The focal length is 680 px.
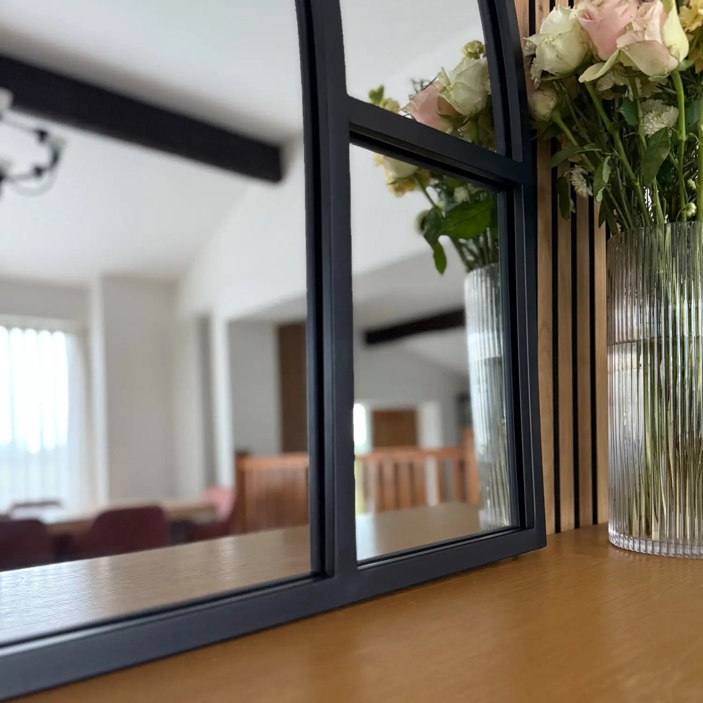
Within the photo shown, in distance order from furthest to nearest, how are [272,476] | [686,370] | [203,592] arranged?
[272,476] → [686,370] → [203,592]

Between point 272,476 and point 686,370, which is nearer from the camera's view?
point 686,370

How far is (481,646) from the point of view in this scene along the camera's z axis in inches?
16.5

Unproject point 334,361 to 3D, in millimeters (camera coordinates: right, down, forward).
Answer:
(-12, 8, 508)

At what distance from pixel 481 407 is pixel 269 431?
3.96m

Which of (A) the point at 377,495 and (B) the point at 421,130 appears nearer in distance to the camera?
(B) the point at 421,130

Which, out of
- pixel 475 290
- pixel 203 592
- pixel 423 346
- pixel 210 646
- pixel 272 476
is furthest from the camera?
pixel 423 346

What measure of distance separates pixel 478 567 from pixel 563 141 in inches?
19.1

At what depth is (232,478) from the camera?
4438 mm

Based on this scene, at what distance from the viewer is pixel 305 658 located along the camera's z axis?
15.9 inches

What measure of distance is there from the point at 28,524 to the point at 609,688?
8.80 ft

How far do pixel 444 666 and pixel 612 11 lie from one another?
1.81 ft

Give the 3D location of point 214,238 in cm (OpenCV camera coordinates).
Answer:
(-89, -74, 443)

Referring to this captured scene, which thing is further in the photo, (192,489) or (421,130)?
(192,489)

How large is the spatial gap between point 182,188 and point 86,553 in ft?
6.79

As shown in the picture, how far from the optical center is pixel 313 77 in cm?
52

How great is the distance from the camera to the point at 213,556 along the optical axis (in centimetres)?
69

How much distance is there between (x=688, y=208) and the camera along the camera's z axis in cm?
67

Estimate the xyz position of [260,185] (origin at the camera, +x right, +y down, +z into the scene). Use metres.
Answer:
(-0.53, -0.98, 4.00)

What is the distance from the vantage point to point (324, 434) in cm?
51

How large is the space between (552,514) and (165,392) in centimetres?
436

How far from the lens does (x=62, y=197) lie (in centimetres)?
358

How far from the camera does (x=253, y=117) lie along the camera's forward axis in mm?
3510
